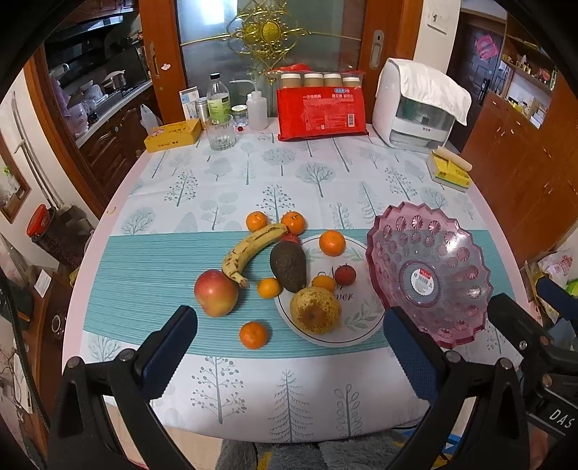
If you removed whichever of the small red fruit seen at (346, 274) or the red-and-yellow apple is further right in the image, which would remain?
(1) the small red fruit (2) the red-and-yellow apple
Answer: 2
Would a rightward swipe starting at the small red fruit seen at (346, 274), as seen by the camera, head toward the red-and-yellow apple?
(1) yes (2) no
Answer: 2
